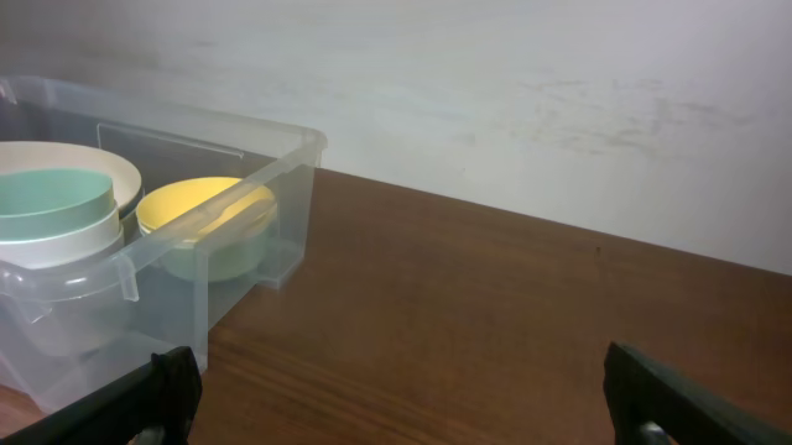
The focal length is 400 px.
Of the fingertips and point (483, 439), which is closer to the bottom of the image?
Point (483, 439)
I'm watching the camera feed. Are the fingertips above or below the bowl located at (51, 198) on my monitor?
Below
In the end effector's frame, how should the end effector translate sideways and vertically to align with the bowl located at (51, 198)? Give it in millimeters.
Left by 234mm, down by 27mm
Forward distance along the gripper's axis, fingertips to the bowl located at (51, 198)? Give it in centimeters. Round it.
18cm
